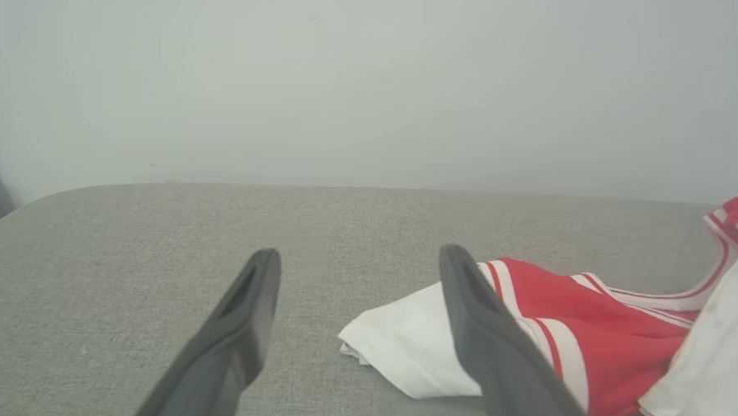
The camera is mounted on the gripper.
Of the two, the surface at x=409, y=69 and the surface at x=147, y=304, the farther is the surface at x=409, y=69.
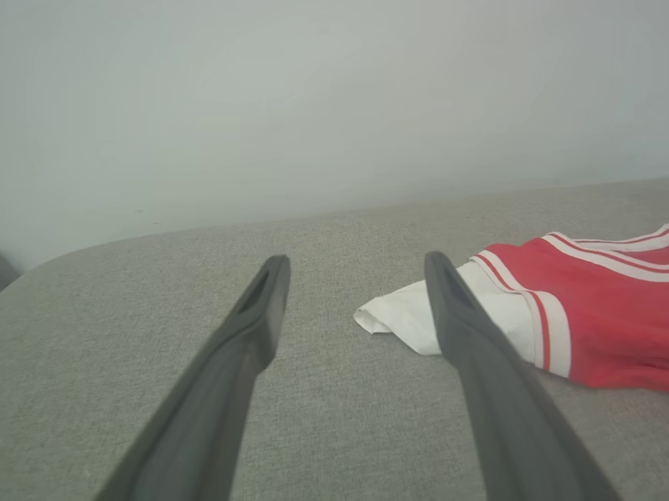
Of the two, the surface at x=369, y=444 and the surface at x=466, y=163, the farther is the surface at x=466, y=163.
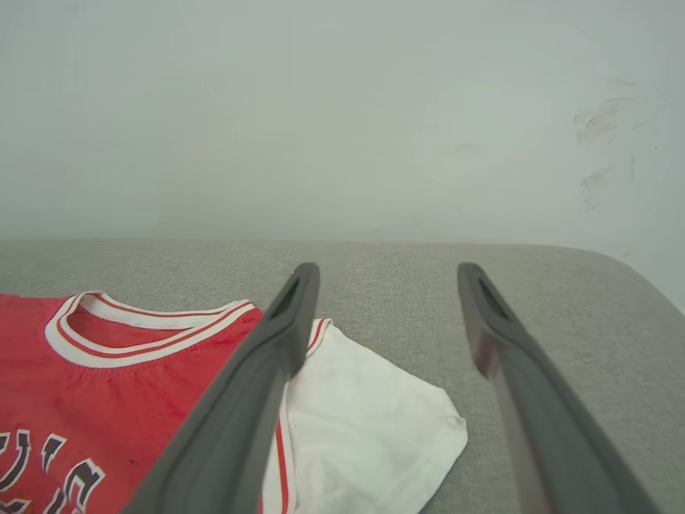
Of the two, the surface at x=270, y=225 and the surface at x=121, y=472, the farther is the surface at x=270, y=225.
